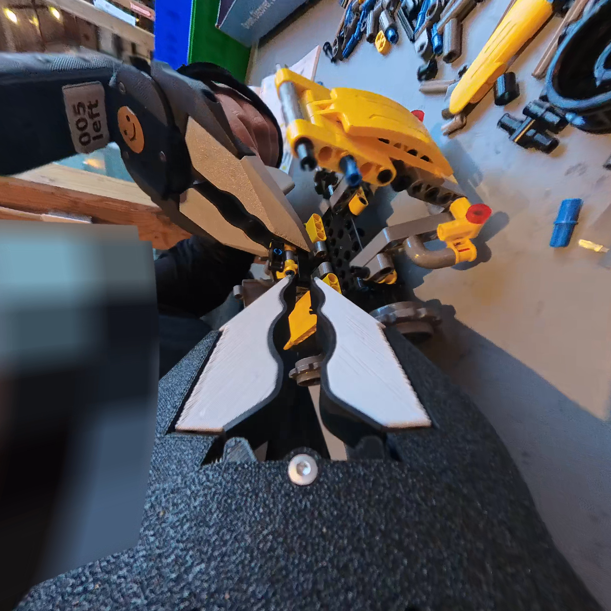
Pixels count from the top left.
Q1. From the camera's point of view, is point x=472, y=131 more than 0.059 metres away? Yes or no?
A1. Yes

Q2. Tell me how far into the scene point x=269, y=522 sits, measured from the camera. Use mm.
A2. The depth is 44 millimetres.

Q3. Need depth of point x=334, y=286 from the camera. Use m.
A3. 0.146 metres or so.

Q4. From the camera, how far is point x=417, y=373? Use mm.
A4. The camera is 79 millimetres from point x=417, y=373.

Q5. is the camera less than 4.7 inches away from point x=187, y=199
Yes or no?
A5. No

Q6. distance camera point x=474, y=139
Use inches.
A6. Somewhere near 4.7 inches.

